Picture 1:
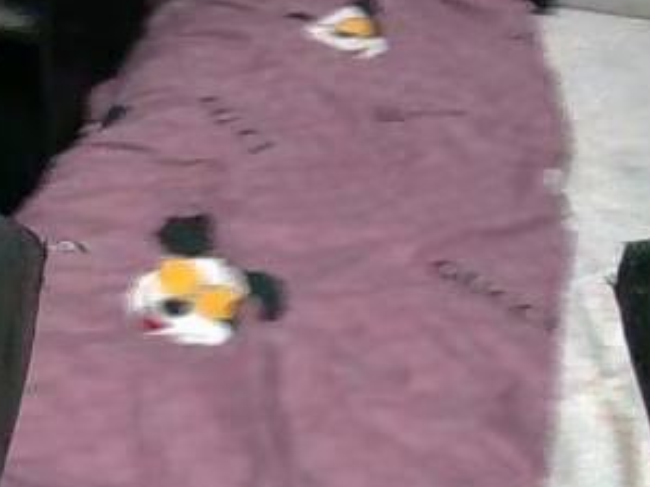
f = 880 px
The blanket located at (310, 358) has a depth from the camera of 59 centimeters.
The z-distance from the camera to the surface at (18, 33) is 101 centimeters.
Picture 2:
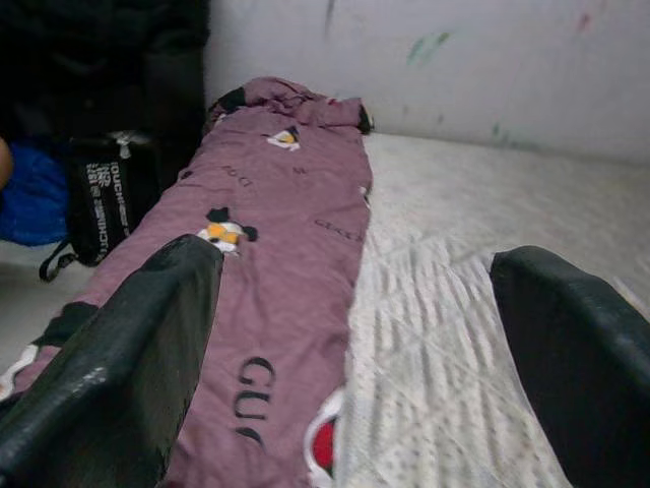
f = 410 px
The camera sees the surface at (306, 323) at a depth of 58 centimeters.
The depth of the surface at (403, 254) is 80 centimeters.
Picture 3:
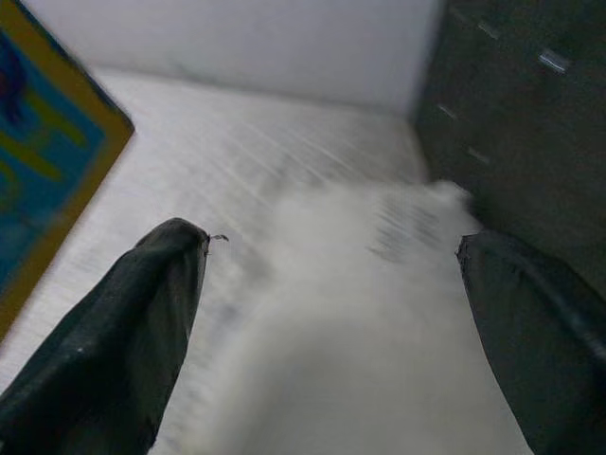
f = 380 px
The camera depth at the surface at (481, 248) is 9 centimeters.
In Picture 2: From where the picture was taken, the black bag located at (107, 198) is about 119 centimeters away.
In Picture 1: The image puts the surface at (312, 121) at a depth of 84 centimeters.
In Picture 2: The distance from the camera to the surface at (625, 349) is 6 centimeters.
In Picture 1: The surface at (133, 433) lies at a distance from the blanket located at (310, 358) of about 13 centimeters.
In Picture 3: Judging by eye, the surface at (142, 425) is 7 centimeters from the camera.
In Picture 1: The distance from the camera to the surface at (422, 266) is 68 centimeters.
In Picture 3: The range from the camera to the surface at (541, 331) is 7 centimeters.
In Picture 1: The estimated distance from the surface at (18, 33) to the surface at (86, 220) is 42 centimeters.
